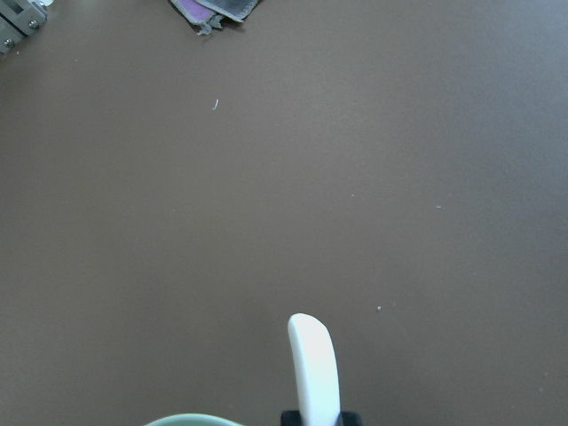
Q1. Could you work out the distance between the point at <264, 372> and the point at <430, 86> (millimeters)?
A1. 230 mm

Q2. depth from camera for the point at <264, 372>
(Unit: millimeters)
A2. 261 mm

Q3. Estimate the distance between the camera and the point at <163, 261>. (Unit: millimeters)
A3. 310 mm

Q4. how far away is the point at <349, 228> from the camera in this shot
(Unit: millimeters)
A4. 278 mm

Q5. Is the point at <430, 86> in excess of 500 mm from the lens? True or false?
A5. False

Q6. Estimate depth: the point at <274, 315>. (Unit: millimeters)
A6. 272 mm

